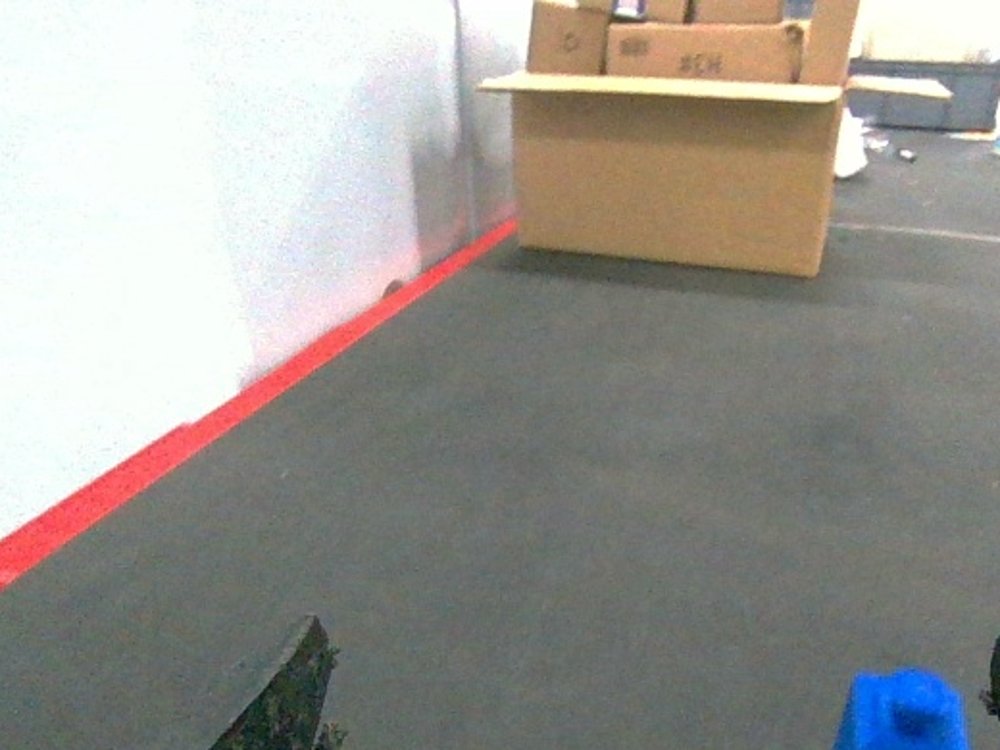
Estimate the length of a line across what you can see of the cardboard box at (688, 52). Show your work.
Real size ~ 26.0 cm
Endpoints: (608, 52), (800, 52)
Size in pixels = 800 - 608 = 192 px
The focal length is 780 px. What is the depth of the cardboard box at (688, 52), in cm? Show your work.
Depth = focal length * real size / size in pixels = 780 * 26.0 / 192 = 105.6 cm
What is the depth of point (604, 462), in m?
0.65
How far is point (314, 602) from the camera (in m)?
0.49
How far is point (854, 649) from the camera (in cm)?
46.0
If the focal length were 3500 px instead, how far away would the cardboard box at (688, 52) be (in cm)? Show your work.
Depth = focal length * real size / size in pixels = 3500 * 26.0 / 192 = 474.0 cm
